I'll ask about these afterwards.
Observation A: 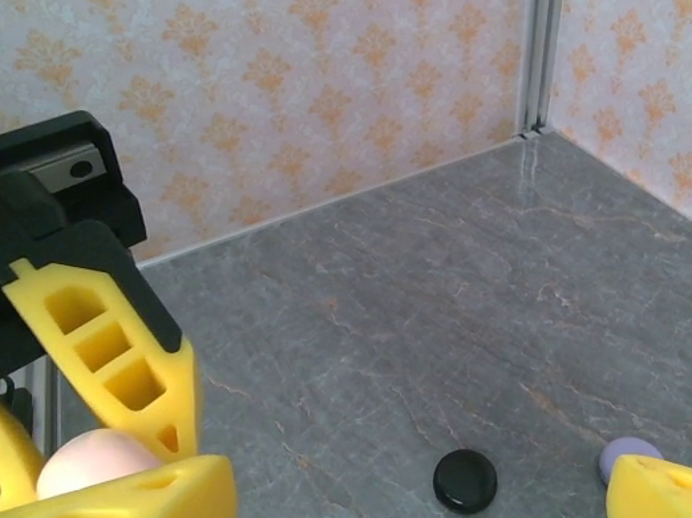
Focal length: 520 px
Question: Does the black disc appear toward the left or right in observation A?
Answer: Right

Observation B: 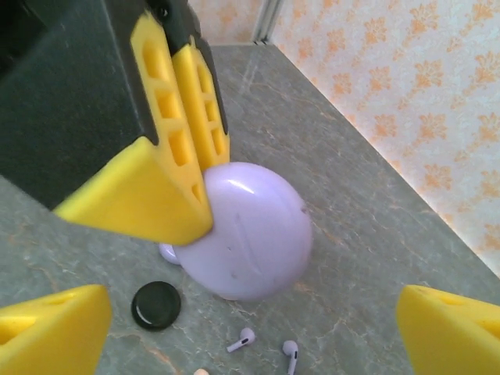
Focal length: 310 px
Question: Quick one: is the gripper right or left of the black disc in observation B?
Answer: Right

